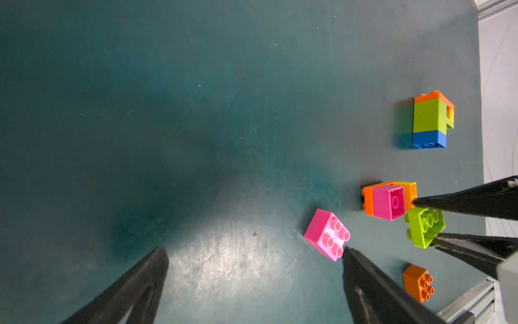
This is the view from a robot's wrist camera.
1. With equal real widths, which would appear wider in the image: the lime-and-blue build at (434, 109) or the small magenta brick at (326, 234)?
the small magenta brick
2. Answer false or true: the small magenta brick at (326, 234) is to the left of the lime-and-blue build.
true
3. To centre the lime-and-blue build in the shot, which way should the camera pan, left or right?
right
